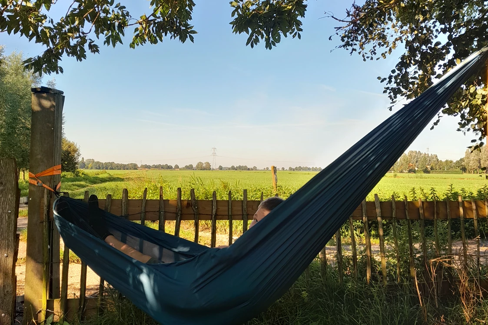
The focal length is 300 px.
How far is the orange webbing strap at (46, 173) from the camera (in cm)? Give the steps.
Opposite edges: (28, 173), (61, 173)
True size ≈ 23.6 cm
Apparent size = 61 - 28 = 33 px
Distance from the camera = focal length · true size / apparent size = 300 · 23.6 / 33 = 214.5 cm
